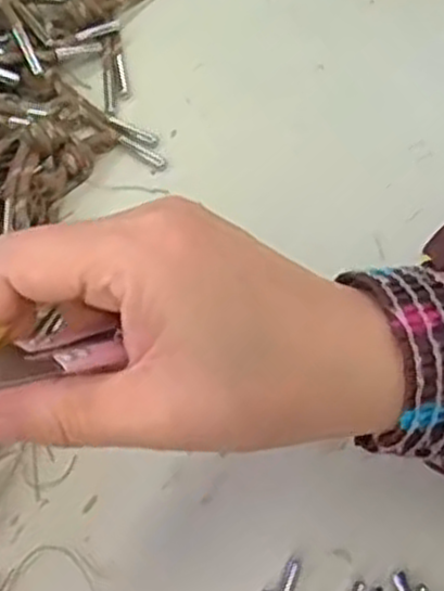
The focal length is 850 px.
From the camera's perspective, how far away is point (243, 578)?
311mm

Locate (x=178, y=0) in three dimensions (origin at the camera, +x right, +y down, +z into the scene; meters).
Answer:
(-0.023, -0.155, 0.431)

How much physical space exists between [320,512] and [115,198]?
15.9 cm

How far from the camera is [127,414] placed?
233mm

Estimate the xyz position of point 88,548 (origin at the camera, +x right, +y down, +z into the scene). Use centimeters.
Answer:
(-4.6, 8.7, 31.4)

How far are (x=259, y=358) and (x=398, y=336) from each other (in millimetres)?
43

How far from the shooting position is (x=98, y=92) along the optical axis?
0.401 m

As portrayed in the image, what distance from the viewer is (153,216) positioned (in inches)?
9.00

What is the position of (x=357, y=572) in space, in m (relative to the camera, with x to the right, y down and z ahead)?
(0.048, 0.096, 0.310)

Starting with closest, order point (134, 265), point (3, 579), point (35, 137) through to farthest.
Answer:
point (134, 265) < point (3, 579) < point (35, 137)

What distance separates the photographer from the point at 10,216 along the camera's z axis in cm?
34.8

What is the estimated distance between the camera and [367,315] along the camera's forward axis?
0.245 meters

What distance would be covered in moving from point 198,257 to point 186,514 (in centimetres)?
13.5

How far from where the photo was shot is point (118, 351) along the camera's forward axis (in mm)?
235

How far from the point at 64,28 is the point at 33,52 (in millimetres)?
34

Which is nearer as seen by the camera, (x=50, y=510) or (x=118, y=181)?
(x=50, y=510)

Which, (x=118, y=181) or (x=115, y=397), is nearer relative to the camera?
(x=115, y=397)

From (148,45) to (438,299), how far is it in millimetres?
238

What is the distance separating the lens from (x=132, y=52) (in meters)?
0.422

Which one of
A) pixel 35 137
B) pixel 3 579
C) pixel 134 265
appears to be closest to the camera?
pixel 134 265

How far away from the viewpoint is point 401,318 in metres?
0.244

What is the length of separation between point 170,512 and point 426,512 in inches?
3.65

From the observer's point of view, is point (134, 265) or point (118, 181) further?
point (118, 181)
